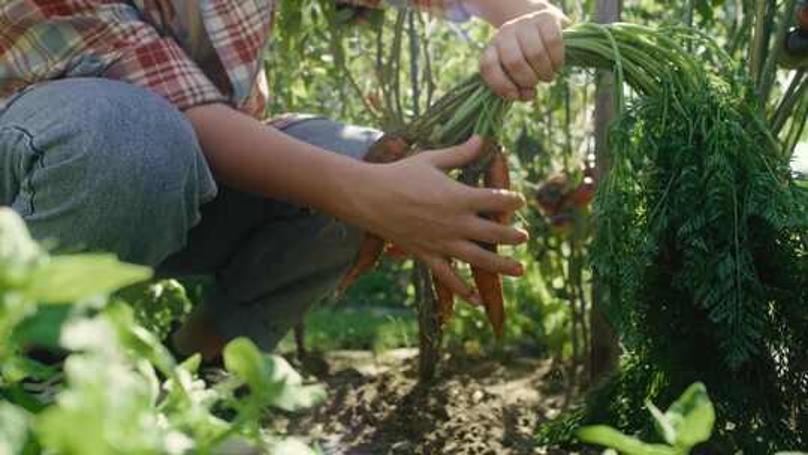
**Question:** How big is the carrot at <479, 274> along its longest side in m? Round it.
**Answer:** 0.2 metres

**Question:** Tell me how far into the scene the carrot at <479, 274> sits, measured from the camera. I need it in m. Round it.
**Answer:** 1.5 metres

**Question:** Would a 0.09 metres slot accommodate the bunch of carrots at <487, 169> widthwise?
**Answer:** no

